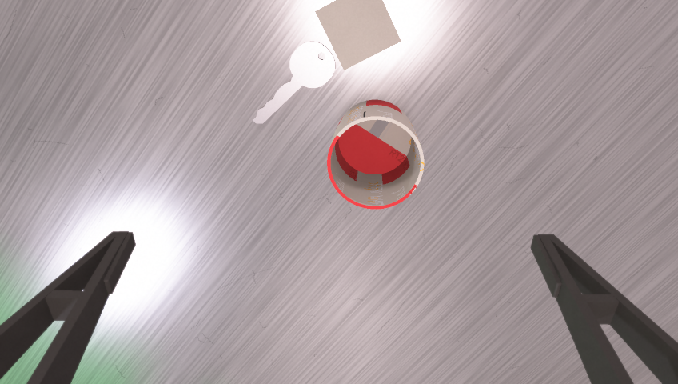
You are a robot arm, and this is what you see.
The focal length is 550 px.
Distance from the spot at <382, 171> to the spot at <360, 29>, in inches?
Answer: 3.2
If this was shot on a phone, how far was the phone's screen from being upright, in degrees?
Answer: 70
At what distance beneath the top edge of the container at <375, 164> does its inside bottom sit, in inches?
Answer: 1.8
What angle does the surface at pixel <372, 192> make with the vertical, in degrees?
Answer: 1
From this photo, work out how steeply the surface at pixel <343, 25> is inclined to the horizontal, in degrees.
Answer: 0
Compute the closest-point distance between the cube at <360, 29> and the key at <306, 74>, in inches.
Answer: 0.2
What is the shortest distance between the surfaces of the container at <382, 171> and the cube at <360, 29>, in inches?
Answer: 0.8
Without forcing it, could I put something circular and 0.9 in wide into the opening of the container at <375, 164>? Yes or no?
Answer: Yes
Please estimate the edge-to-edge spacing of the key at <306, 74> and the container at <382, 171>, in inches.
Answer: 0.7
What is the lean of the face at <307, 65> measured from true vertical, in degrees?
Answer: 90
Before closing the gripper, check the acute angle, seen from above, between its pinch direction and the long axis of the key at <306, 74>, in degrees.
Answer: 44
